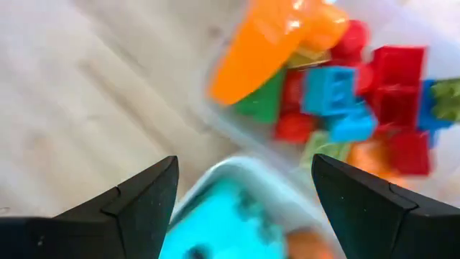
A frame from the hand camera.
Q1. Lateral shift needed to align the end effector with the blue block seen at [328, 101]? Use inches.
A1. Right: 2 inches

